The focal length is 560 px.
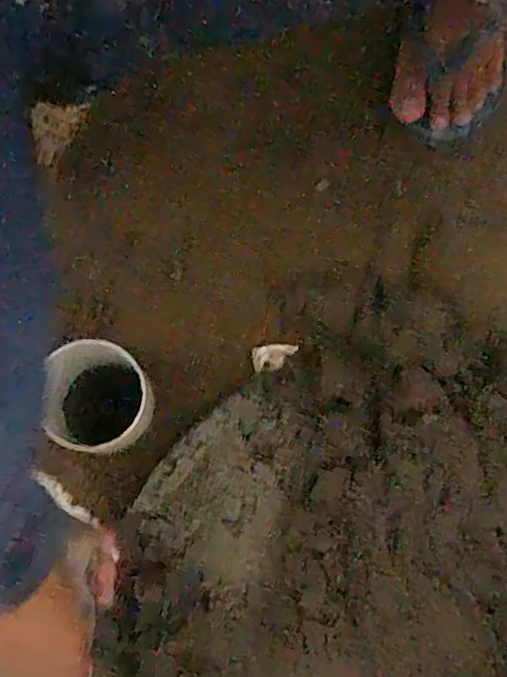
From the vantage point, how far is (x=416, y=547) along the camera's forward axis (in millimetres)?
457

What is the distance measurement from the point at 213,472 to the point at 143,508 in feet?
0.211

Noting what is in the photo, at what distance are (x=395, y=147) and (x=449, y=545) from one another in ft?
1.218

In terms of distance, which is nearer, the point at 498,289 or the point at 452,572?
the point at 452,572

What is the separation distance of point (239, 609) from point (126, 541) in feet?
0.363

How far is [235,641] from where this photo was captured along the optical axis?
454mm

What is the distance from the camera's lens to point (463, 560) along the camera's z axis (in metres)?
0.457

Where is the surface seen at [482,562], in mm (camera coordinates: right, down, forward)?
(191, 187, 457)

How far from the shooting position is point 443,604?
1.469 ft

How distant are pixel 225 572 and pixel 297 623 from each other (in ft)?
0.236

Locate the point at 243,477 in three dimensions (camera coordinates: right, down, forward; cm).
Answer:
(-0.9, 12.0, 47.9)

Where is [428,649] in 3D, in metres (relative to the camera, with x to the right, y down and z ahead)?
(0.141, 0.251, 0.442)

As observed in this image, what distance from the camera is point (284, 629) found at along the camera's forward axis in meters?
0.456

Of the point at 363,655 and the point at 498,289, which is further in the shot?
the point at 498,289

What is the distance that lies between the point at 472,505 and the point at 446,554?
0.155 feet

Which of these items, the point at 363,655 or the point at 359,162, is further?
the point at 359,162

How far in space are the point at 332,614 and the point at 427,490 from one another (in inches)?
5.07

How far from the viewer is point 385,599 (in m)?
0.448

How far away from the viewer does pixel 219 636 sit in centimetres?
45.5

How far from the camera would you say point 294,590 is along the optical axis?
0.460 meters

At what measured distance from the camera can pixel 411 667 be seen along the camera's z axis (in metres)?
0.440
